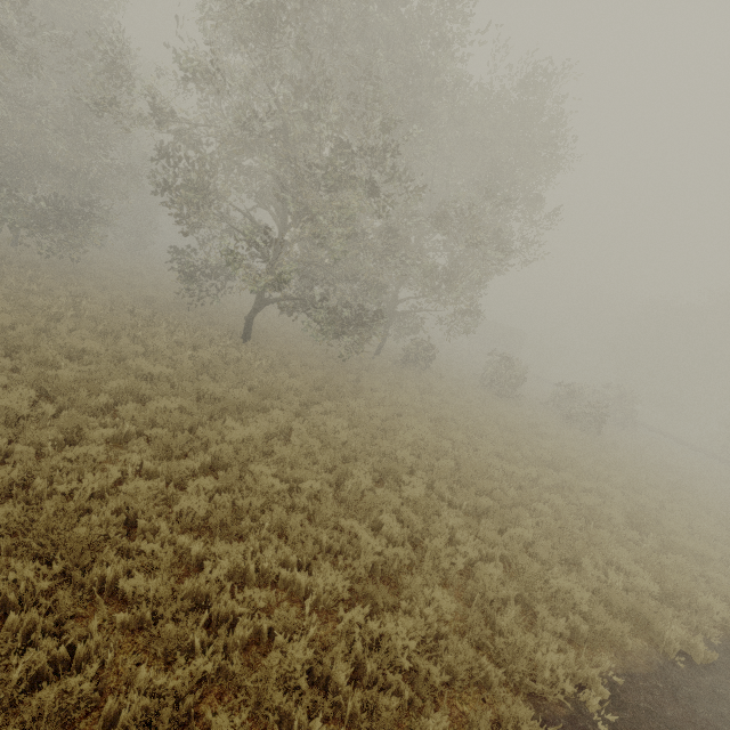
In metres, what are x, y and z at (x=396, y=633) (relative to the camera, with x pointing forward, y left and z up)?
(4.88, -0.42, -3.59)

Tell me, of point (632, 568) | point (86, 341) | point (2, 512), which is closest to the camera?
point (2, 512)

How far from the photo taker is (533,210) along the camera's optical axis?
1962 centimetres

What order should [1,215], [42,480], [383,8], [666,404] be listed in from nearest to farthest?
[42,480] → [383,8] → [1,215] → [666,404]

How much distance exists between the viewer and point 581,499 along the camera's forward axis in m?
11.5

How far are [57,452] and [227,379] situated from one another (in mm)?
5807

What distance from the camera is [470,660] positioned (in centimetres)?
473

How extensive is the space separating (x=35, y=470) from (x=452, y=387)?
1915 cm

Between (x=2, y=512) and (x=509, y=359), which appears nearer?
(x=2, y=512)

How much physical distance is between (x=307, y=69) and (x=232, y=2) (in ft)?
8.48

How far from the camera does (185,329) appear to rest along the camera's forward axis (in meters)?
15.7

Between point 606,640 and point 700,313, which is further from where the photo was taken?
point 700,313

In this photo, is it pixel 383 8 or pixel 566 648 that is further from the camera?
pixel 383 8

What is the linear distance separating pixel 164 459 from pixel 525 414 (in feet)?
67.2

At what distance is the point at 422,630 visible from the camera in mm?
5258

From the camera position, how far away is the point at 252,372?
13.6 metres

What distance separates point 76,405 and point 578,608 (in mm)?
10829

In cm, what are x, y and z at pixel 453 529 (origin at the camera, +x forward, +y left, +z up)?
(791, -191, -357)

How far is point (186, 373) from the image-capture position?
37.0ft

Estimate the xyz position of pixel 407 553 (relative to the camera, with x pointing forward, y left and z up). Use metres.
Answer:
(6.89, -0.81, -3.56)
